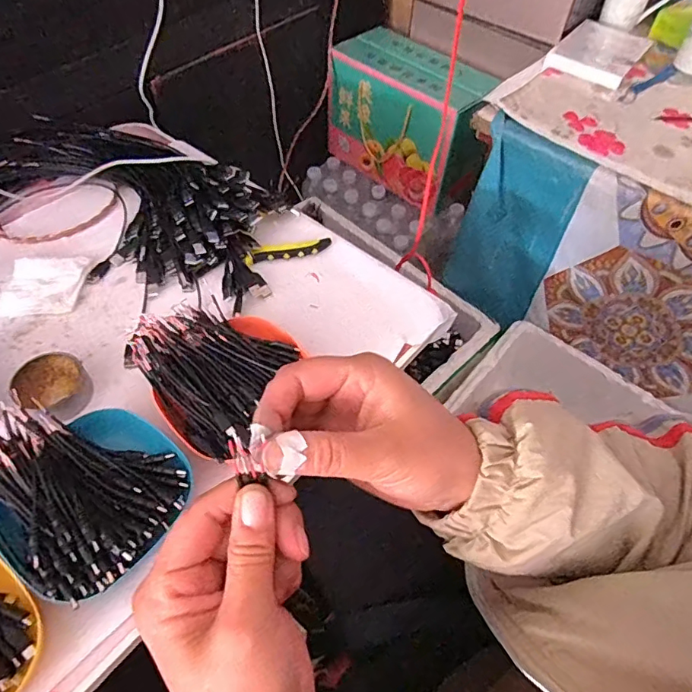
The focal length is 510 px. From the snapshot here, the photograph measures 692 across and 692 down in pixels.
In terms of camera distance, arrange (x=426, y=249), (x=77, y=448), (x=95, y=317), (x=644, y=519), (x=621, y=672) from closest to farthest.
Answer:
(x=621, y=672) < (x=644, y=519) < (x=77, y=448) < (x=95, y=317) < (x=426, y=249)

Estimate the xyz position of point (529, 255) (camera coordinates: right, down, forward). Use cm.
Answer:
(31.3, -15.3, 86.5)

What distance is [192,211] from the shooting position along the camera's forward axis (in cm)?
59.1

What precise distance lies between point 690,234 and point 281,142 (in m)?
0.758

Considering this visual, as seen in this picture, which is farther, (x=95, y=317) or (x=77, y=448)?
(x=95, y=317)

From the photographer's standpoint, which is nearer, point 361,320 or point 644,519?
point 644,519

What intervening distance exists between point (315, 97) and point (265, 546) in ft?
3.394

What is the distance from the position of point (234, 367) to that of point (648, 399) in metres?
0.719

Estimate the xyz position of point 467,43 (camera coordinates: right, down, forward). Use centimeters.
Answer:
(22.8, -56.8, 95.5)

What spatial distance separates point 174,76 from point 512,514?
823 mm

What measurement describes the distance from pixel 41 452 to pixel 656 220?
2.500 ft

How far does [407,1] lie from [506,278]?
0.592 m

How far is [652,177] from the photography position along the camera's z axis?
694 mm

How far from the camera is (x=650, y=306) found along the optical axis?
772 millimetres

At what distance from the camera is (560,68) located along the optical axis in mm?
842

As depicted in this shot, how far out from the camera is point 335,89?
1.063 metres

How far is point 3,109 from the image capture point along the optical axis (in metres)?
0.654

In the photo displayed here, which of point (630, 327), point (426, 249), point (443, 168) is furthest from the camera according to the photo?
point (426, 249)

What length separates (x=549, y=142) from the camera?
73.1 cm

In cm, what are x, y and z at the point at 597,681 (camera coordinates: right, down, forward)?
(11.3, 15.1, 22.9)

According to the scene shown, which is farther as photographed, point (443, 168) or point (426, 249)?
point (426, 249)

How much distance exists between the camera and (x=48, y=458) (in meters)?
0.409

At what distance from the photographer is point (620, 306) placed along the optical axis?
801 mm
